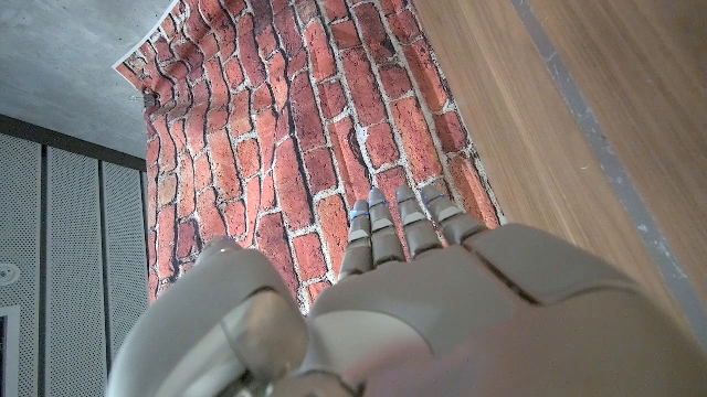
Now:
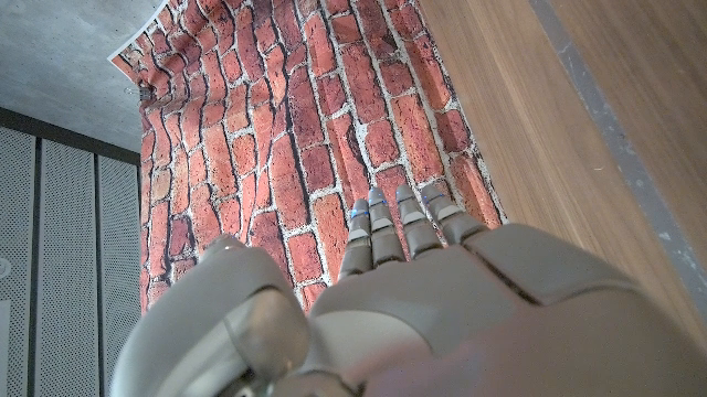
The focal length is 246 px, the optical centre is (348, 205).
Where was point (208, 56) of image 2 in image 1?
[210, 63]
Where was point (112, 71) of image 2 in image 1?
[116, 78]
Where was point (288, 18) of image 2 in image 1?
[289, 24]
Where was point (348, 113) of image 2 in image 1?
[349, 116]
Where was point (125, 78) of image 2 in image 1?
[129, 86]
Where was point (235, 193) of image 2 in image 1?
[240, 196]
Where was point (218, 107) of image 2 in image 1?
[221, 112]
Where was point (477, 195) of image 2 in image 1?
[475, 193]
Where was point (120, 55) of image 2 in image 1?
[125, 63]
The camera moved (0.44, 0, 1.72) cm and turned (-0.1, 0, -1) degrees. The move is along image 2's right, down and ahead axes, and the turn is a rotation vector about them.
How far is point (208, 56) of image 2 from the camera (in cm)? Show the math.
In image 1: (210, 63)
Lens distortion: small, but non-square pixels can throw off triangulation
Depth by eye ≈ 75.9 cm
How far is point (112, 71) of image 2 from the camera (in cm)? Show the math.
In image 1: (116, 78)
Lens distortion: small, but non-square pixels can throw off triangulation
Depth by eye ≈ 96.5 cm
